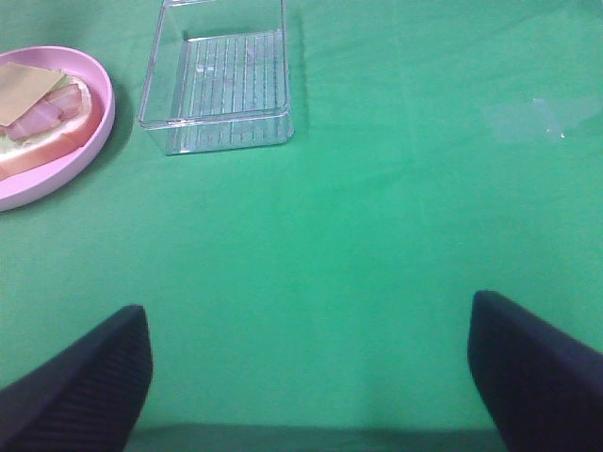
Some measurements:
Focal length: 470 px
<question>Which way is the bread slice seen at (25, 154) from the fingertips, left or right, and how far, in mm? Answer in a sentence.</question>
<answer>The TCP must translate sideways to align with the bread slice seen at (25, 154), by 246 millimeters to the left.</answer>
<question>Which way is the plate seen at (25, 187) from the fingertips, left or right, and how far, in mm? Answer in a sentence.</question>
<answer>The TCP must translate sideways to align with the plate seen at (25, 187), by 226 millimeters to the left.</answer>
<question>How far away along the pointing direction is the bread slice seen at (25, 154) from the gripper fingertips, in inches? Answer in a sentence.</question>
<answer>Only counting the approach direction, the bread slice seen at (25, 154) is forward of the fingertip plane by 12.9 inches.</answer>
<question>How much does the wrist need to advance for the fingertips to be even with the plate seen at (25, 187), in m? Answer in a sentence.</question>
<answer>Along the tool axis, the plate seen at (25, 187) sits beyond the tool tip by 0.283 meters.</answer>
